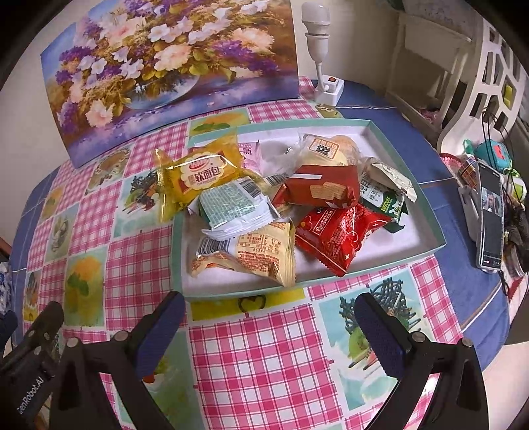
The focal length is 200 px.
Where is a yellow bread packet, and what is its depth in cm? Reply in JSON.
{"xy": [198, 175], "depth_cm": 17.7}
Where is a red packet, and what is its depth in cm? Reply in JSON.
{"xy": [337, 232], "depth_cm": 16.6}
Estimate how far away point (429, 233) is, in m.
0.189
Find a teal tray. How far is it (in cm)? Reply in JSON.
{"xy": [403, 168], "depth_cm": 22.1}
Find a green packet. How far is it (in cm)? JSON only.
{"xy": [390, 202], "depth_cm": 19.3}
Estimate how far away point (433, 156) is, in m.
0.271
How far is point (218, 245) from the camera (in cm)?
16.5
